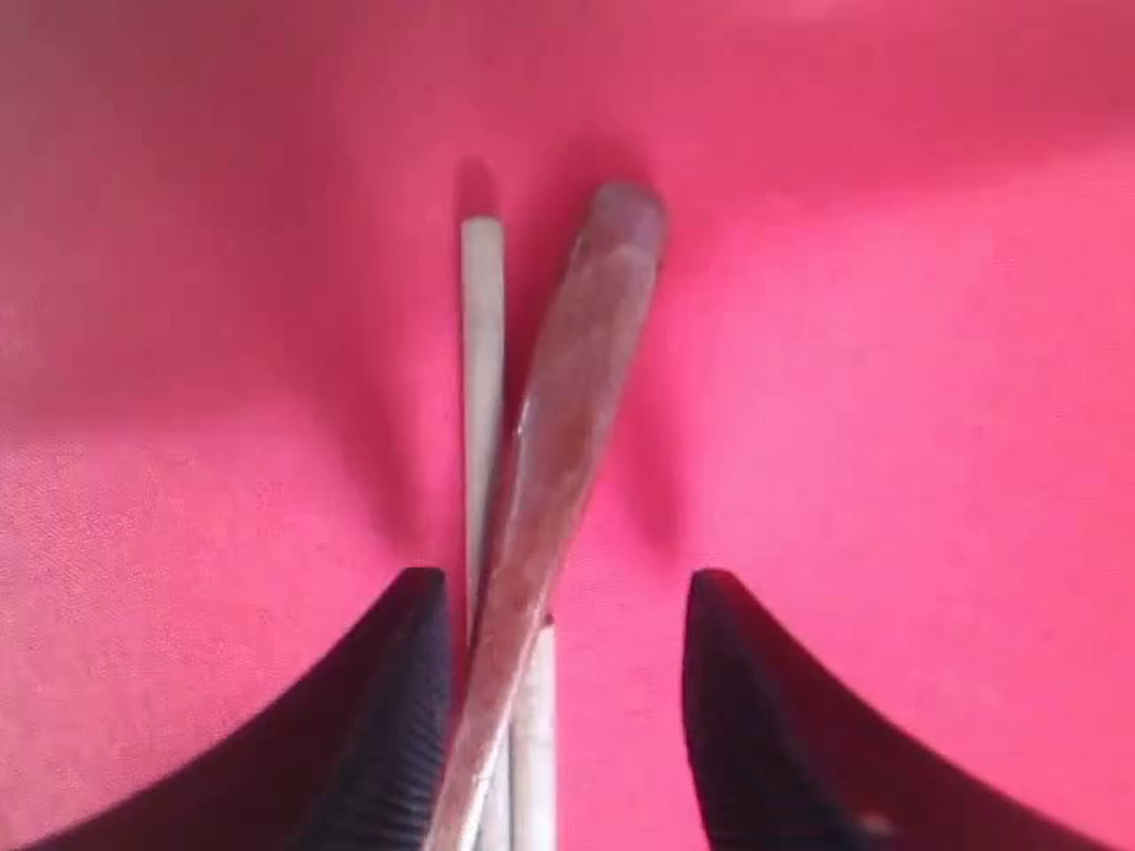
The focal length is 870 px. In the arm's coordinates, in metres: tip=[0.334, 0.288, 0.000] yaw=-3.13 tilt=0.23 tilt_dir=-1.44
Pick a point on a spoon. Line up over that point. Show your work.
Spoon: pixel (541, 515)
Going straight down, the gripper lands at: (561, 600)
Error right in the picture ≈ -0.004 m
Error up in the picture ≈ 0.013 m
Picture right, in the arm's axes = (cos(yaw), sin(yaw)) = (cos(-3.13), sin(-3.13)) = (-1.000, -0.012)
Picture up, in the arm's axes = (-sin(yaw), cos(yaw)) = (0.012, -1.000)
Move = error right · picture right + error up · picture up = -0.004 · (-1.000, -0.012) + 0.013 · (0.012, -1.000) = (0.004, -0.013) m
Goal = tip + move = (0.334, 0.288) + (0.004, -0.013) = (0.338, 0.275) m
Distance to move = √(0.004² + (-0.013)²) = 0.014 m
Lined up before the move (within 0.02 m)? 0.014 < 0.02, so yes
